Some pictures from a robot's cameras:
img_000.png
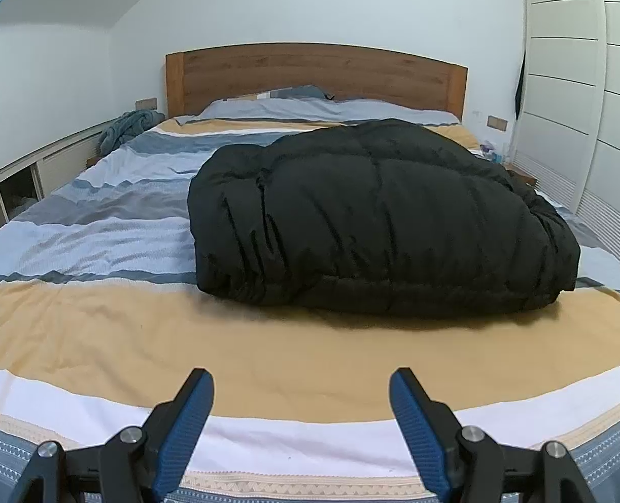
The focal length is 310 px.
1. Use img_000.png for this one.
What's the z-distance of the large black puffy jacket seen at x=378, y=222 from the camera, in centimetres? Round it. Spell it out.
twenty-nine centimetres
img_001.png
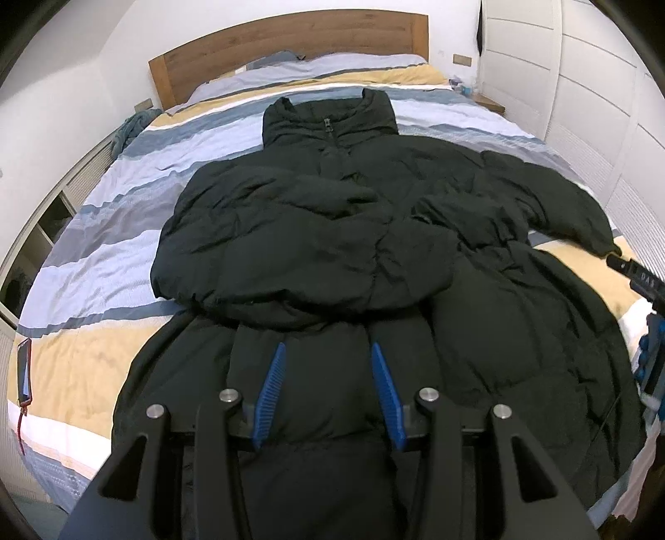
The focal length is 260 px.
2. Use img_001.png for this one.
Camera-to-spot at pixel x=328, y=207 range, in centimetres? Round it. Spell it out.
twenty-one centimetres
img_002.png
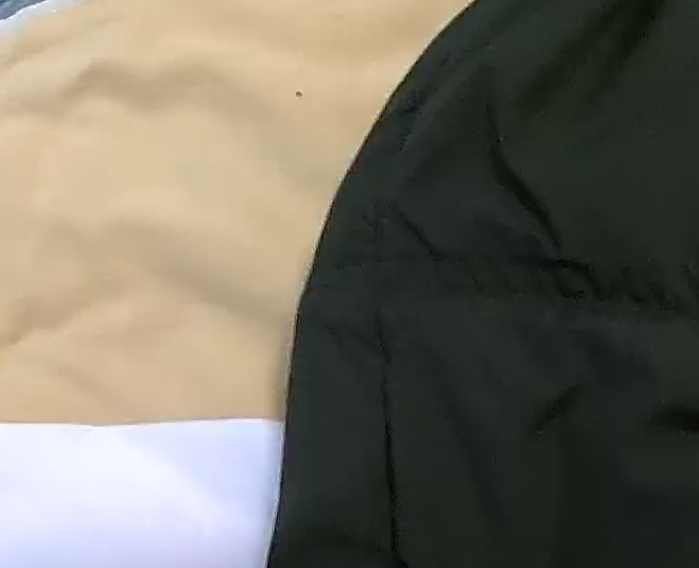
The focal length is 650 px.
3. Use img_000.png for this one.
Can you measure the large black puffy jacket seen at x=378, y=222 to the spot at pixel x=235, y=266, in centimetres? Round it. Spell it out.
fourteen centimetres
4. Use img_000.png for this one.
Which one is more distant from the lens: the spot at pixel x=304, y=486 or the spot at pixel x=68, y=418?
the spot at pixel x=68, y=418
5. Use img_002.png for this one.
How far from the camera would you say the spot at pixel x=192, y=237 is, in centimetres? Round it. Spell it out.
seventeen centimetres
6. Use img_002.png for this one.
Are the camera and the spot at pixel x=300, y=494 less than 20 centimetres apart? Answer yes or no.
yes
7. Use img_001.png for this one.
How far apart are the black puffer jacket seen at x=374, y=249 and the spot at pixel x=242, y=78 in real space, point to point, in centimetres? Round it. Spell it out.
one hundred forty-three centimetres
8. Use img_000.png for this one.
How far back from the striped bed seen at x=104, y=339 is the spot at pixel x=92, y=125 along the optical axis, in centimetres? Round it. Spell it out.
one hundred sixteen centimetres
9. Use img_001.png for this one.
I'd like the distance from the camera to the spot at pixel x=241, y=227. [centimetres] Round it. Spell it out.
twenty-one centimetres
